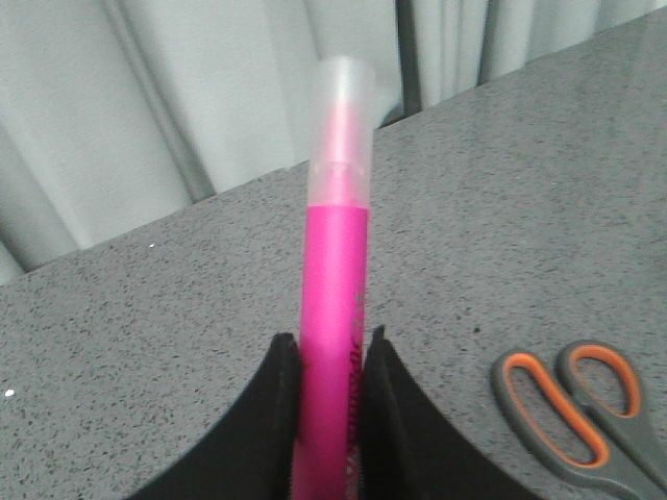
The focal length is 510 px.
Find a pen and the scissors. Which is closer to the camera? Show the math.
Pen: pixel (325, 466), depth ≈ 9.7 cm
Scissors: pixel (628, 464), depth ≈ 24.1 cm
Comparison: 9.7 < 24.1
Answer: pen
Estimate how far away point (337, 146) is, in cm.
10.3
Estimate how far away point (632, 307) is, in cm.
32.2
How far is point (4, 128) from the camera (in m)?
0.324
